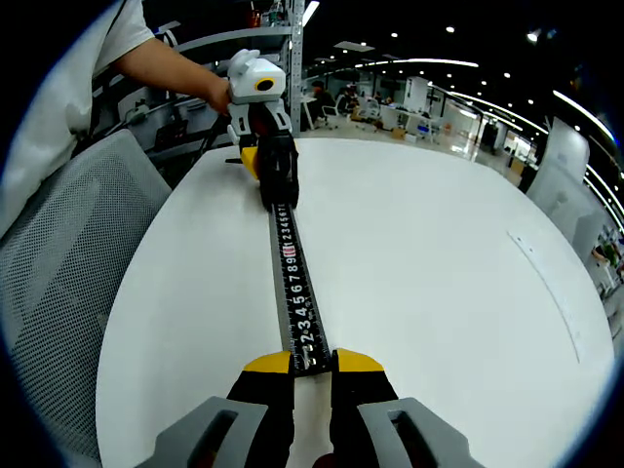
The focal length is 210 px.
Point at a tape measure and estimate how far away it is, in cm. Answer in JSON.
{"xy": [304, 338], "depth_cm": 11.7}
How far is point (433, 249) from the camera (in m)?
0.206
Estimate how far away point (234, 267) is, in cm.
18.2
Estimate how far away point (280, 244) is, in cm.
19.4
